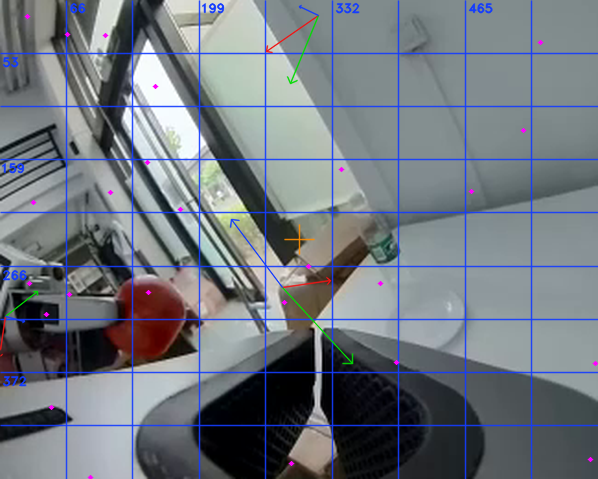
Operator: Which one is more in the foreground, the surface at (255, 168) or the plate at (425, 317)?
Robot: The plate at (425, 317).
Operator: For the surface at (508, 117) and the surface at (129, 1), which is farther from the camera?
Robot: The surface at (129, 1).
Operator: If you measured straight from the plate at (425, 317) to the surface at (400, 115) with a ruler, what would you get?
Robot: 0.543 m.
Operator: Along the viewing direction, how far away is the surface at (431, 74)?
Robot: 0.585 m.
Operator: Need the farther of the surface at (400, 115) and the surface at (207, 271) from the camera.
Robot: The surface at (207, 271).
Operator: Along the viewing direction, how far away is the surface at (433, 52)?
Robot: 0.549 m.
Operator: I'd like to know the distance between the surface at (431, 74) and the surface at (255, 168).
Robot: 1.241 m.
